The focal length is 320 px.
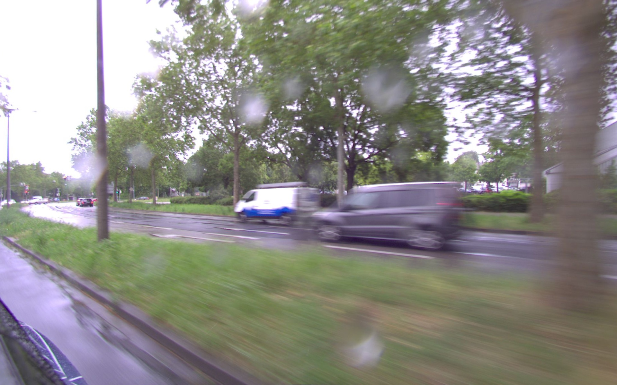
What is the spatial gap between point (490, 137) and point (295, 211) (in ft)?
41.1

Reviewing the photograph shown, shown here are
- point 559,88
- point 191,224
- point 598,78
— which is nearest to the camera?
point 598,78

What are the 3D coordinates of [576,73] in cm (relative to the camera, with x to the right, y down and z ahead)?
(243, -102, 285)

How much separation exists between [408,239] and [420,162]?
16.8 metres

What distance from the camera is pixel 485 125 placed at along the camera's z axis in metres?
20.7

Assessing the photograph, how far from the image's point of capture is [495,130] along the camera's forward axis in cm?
2001

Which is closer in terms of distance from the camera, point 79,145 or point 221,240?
point 221,240

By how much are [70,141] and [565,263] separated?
67936 mm

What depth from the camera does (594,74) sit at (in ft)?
8.92

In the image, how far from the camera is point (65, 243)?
8566 millimetres

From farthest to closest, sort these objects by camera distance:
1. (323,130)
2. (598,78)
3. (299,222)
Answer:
1. (323,130)
2. (299,222)
3. (598,78)

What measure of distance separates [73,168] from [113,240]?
62.3 meters

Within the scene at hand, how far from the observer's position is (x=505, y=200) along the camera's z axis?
7.48 meters

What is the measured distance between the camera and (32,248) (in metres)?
8.74

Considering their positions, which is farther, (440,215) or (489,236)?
(440,215)

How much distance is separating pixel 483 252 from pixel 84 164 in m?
65.8

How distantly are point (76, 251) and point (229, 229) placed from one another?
7920 mm

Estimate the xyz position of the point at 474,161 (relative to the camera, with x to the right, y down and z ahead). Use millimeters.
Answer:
(41579, -7123, 78114)

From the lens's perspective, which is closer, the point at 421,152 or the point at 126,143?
the point at 421,152

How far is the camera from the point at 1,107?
24.8 m

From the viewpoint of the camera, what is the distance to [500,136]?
18.2 meters

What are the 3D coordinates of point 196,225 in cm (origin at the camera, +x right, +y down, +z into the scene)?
(-589, 182, 1759)

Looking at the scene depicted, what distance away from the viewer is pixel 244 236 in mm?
11892
